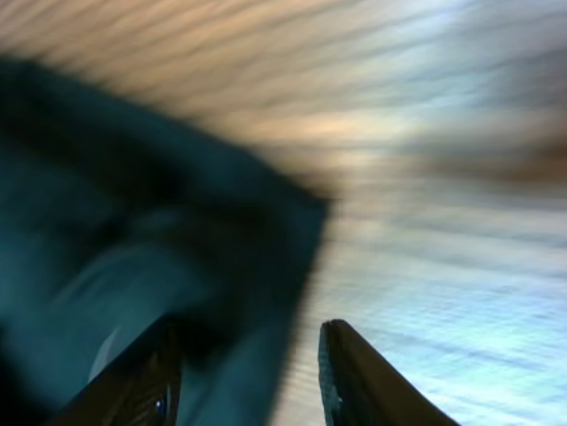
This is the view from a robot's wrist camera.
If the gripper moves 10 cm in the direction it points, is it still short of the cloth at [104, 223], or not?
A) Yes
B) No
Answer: B
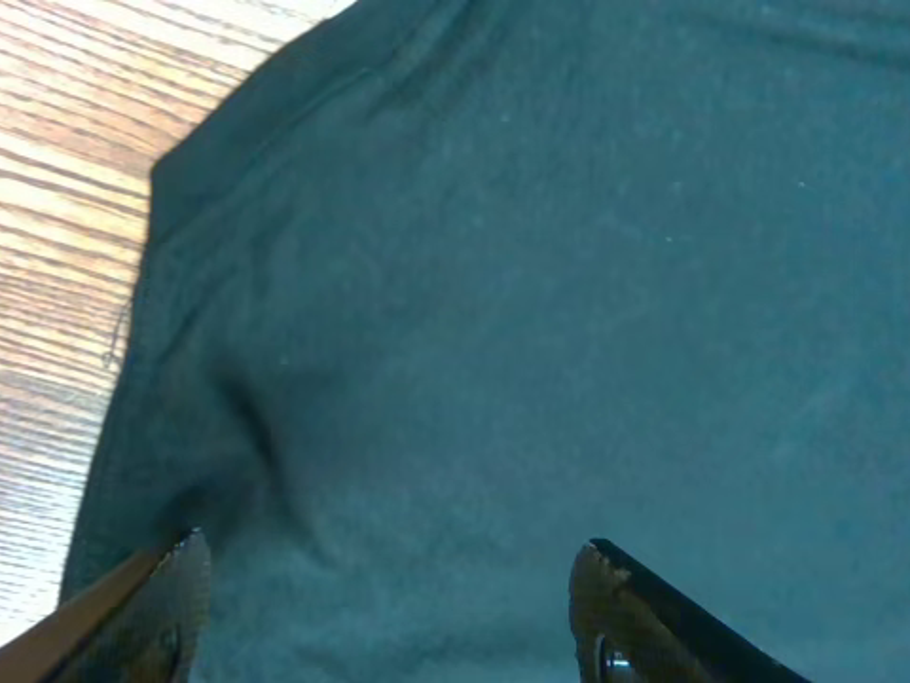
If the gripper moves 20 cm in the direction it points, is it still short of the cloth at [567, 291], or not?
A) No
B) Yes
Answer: A
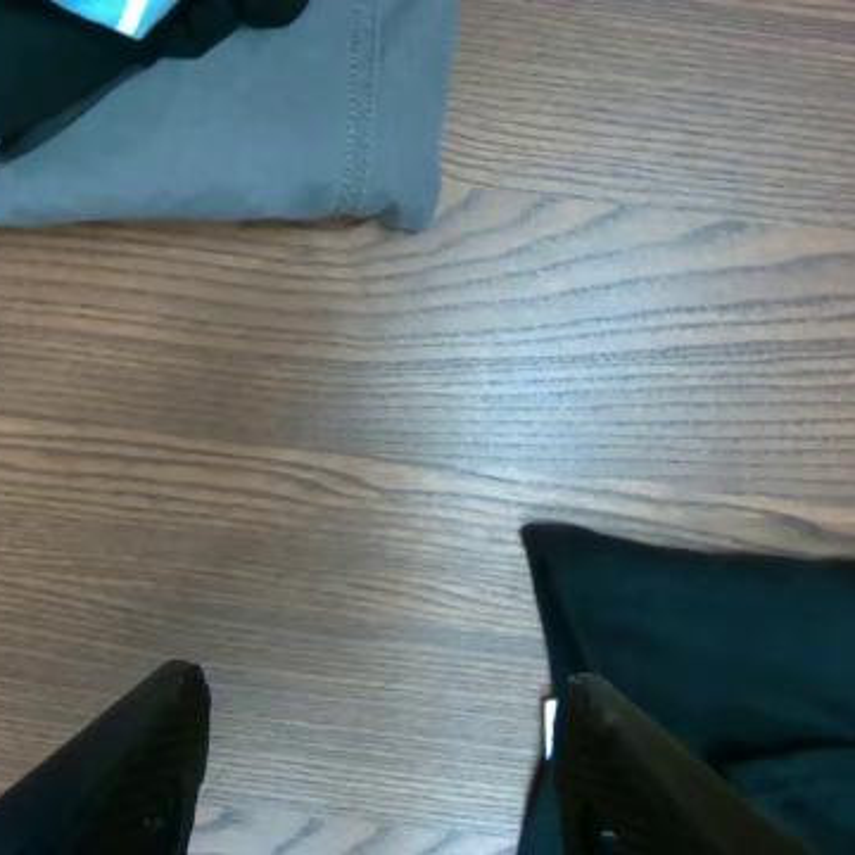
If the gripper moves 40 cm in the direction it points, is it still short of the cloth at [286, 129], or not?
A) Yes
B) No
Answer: B
